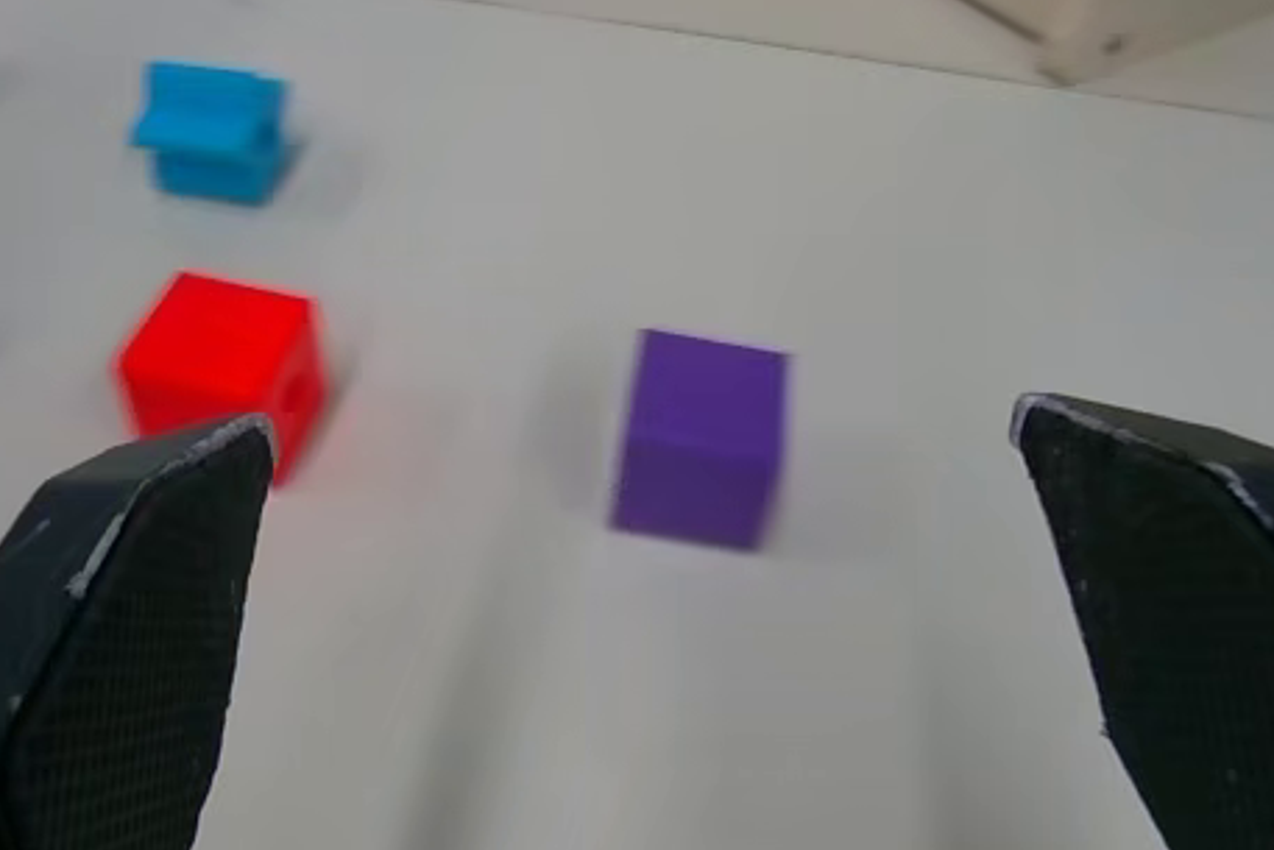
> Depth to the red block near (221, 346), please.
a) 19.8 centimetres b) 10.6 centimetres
a
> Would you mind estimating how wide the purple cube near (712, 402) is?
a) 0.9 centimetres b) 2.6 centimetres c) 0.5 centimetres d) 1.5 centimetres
b
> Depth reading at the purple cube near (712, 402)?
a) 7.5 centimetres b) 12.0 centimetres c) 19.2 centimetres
c
